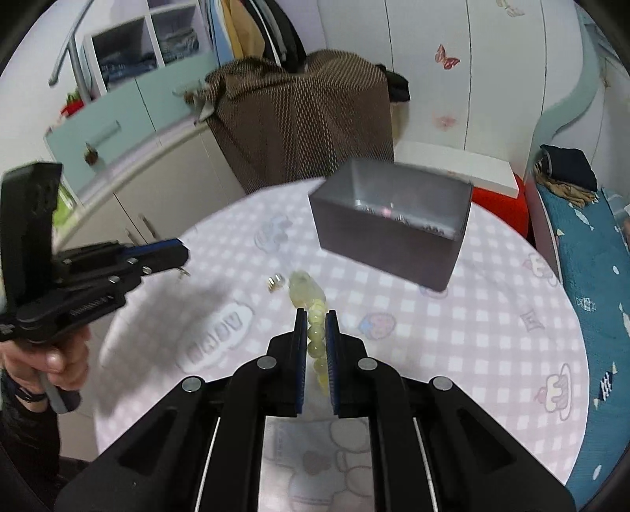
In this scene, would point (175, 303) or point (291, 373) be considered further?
point (175, 303)

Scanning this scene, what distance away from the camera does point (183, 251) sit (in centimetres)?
17.2

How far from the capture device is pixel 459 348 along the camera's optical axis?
0.164 metres

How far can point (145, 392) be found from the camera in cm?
17.7

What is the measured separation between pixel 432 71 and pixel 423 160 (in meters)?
0.488

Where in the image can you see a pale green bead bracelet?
(317,347)

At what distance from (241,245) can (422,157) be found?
3.408 feet

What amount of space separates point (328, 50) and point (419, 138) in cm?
67.0

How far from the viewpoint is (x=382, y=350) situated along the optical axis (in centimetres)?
18.1

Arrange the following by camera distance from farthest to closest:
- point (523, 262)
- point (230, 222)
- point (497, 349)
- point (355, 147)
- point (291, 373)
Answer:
point (355, 147)
point (230, 222)
point (523, 262)
point (497, 349)
point (291, 373)

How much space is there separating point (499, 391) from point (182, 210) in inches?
37.09

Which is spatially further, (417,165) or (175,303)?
(417,165)

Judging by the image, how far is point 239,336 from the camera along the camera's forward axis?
0.697 feet

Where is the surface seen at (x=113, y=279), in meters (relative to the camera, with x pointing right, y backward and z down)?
(-0.122, -0.109, 0.014)

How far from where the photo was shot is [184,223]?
80.3 centimetres

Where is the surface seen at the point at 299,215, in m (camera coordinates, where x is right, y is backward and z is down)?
(-0.020, -0.320, -0.054)

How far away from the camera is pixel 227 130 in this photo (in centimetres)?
78.0

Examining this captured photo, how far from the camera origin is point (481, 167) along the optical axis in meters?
0.886
